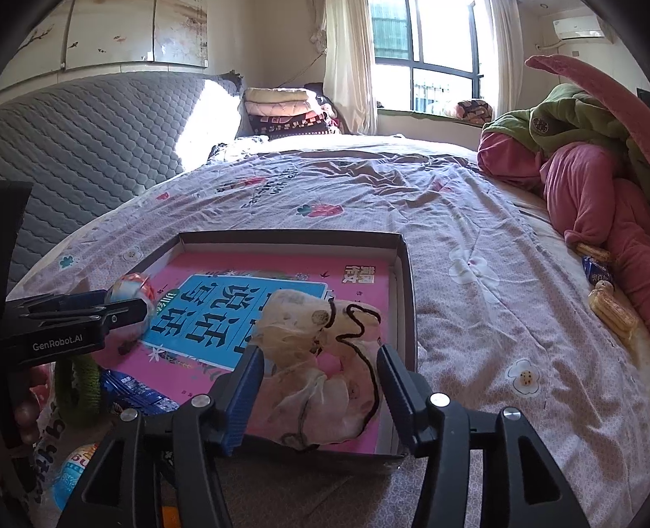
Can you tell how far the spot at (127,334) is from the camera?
7.3 inches

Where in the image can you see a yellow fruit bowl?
I can't spot any yellow fruit bowl.

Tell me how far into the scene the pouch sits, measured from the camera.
4.5 inches

